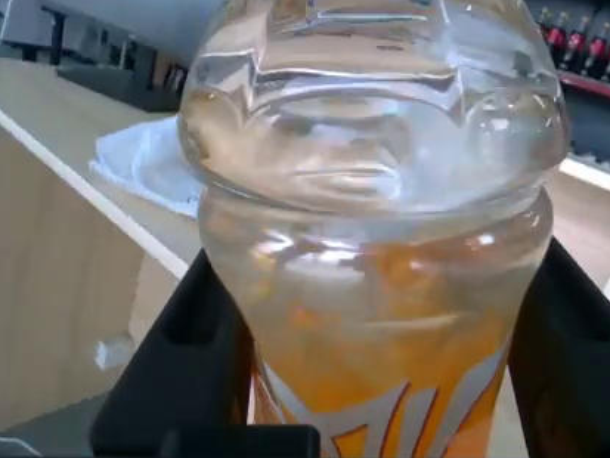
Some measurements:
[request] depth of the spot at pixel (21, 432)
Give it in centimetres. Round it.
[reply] 139 centimetres.
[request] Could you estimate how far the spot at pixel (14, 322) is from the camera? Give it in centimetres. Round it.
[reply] 124 centimetres.
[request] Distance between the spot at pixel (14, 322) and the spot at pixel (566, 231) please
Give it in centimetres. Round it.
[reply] 125 centimetres.
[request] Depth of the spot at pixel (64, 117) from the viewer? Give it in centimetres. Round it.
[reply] 76 centimetres.
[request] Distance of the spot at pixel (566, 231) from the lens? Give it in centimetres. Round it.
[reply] 68 centimetres.
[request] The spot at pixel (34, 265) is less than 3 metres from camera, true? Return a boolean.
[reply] True
